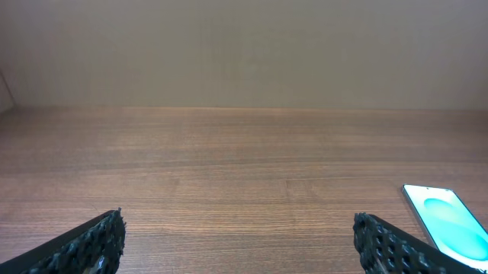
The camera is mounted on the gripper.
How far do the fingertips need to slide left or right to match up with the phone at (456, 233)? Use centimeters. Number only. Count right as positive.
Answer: 25.7
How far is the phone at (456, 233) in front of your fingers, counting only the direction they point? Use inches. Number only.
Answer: 5.7
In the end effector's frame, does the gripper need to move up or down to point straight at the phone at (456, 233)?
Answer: down
